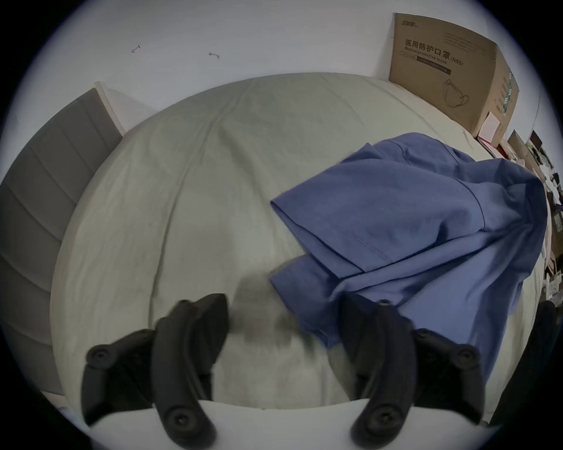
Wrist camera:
Let me know the depth of the spot at pixel x=266, y=274. The distance from the camera to the spot at pixel x=266, y=274 is 12.2 centimeters.
please estimate depth for the spot at pixel x=347, y=308 The distance between the camera and the spot at pixel x=347, y=308 comes out to 11.0 centimeters.
Give the 3D distance separating the spot at pixel x=266, y=274 and the spot at pixel x=242, y=315. The distance of the spot at pixel x=266, y=274 from the spot at pixel x=242, y=315 is about 3.6 centimeters.
Could you work out the distance between the spot at pixel x=215, y=253 and the spot at pixel x=347, y=308? The actual distance between the spot at pixel x=215, y=253 and the spot at pixel x=347, y=308 is close to 11.6 centimeters.
